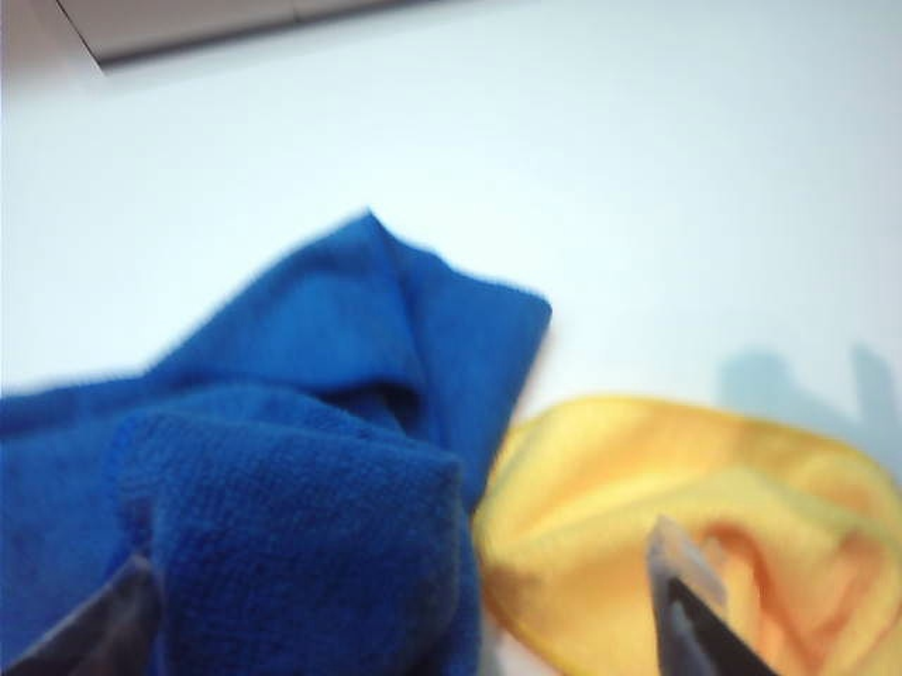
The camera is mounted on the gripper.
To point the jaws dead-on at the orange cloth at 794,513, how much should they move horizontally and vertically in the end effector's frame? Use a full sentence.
Aligning the claw with the orange cloth at 794,513 in the gripper frame takes 4.5 inches right and 2.7 inches down.
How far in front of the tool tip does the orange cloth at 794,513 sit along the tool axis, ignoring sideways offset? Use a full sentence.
Along the tool axis, the orange cloth at 794,513 sits beyond the tool tip by 3.5 inches.
